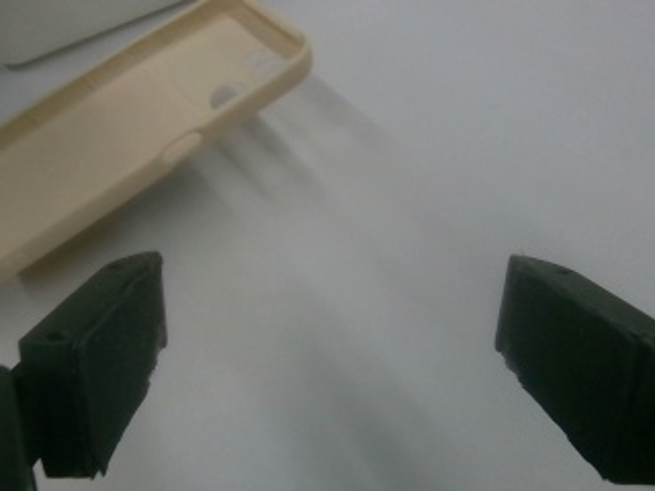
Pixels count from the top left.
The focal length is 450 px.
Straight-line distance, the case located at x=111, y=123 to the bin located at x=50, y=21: 0.116m.
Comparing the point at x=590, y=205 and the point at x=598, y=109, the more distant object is the point at x=598, y=109.
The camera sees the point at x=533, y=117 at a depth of 0.247m.
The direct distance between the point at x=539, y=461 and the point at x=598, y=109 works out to 0.190m.
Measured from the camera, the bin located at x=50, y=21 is 0.253m away.
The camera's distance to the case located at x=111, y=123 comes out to 0.200m.
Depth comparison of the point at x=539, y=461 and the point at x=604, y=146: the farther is the point at x=604, y=146.
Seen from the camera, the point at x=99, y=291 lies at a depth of 0.076m.
